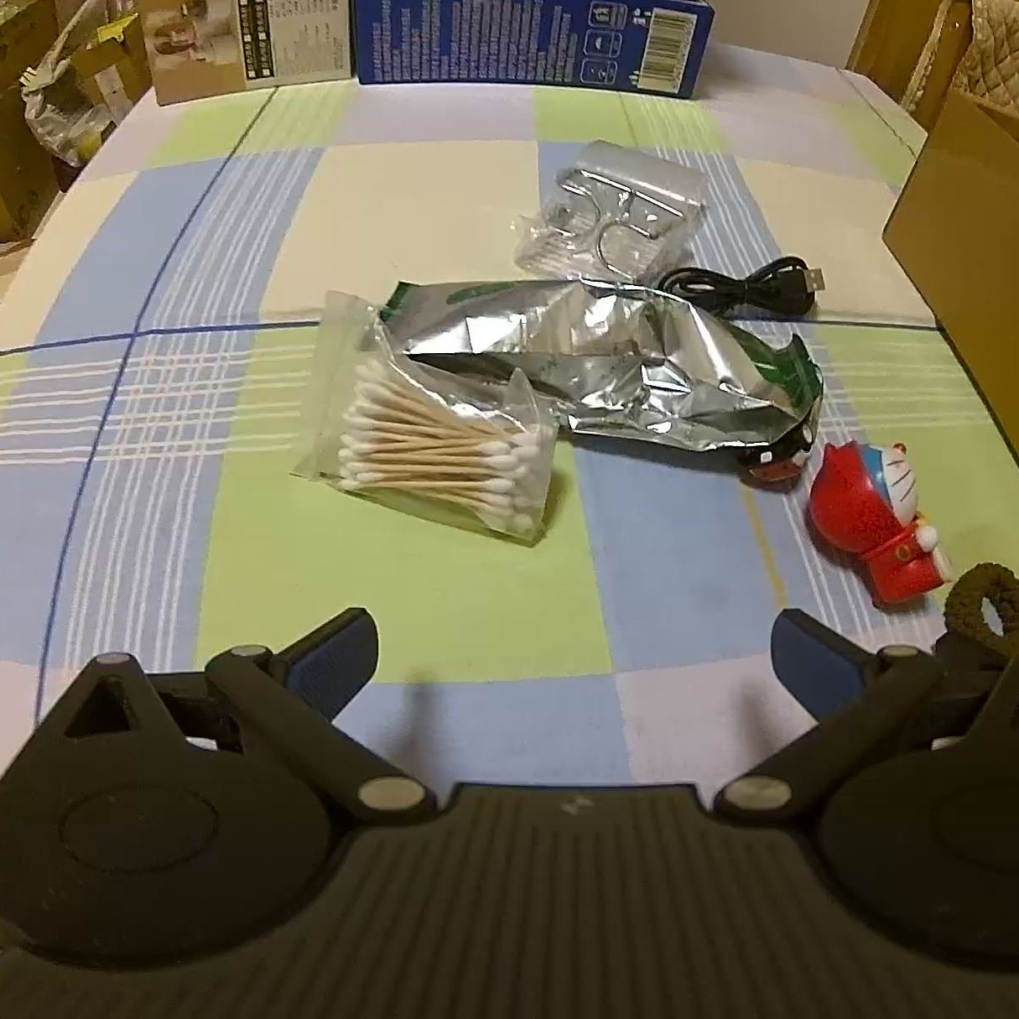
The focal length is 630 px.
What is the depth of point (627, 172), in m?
0.322
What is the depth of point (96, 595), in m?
0.185
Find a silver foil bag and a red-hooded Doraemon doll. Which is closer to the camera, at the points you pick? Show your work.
Silver foil bag: at (624, 361), depth: about 24.3 cm
Red-hooded Doraemon doll: at (861, 501), depth: about 21.1 cm
Compare the depths: 21.1 < 24.3
Closer to the camera: red-hooded Doraemon doll
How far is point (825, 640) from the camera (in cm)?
11.4
